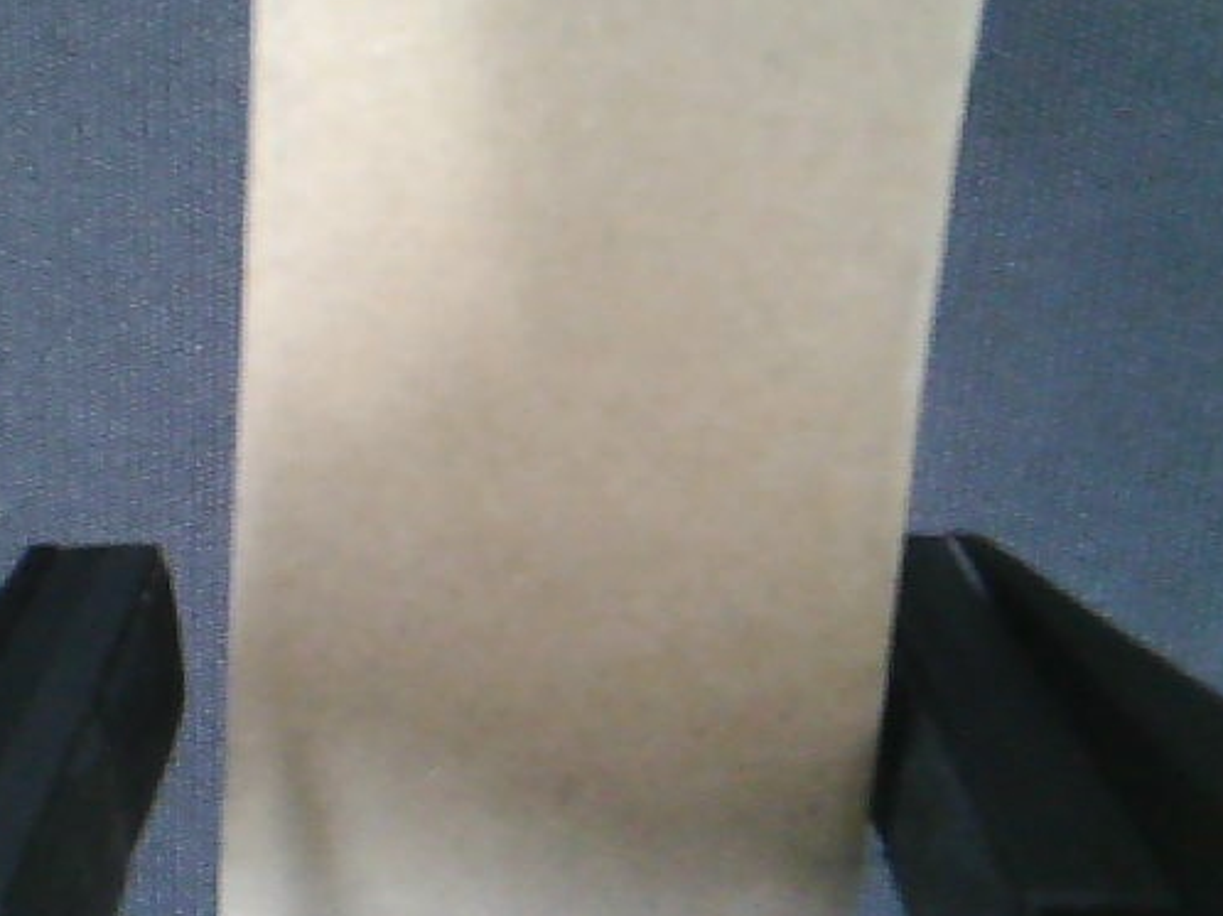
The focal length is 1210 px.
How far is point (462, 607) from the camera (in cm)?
10.6
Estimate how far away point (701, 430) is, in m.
0.101
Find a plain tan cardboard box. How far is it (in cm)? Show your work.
Pixel: (617, 13)
Edges: (248, 324), (921, 342)
Size in pixels = √((921 − 248)² + (342 − 324)²) = 673 px
Physical size ≈ 5.4 cm
Distance = focal length × physical size / size in pixels = 1210 × 5.4 / 673 = 9.7 cm
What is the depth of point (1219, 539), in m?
0.233
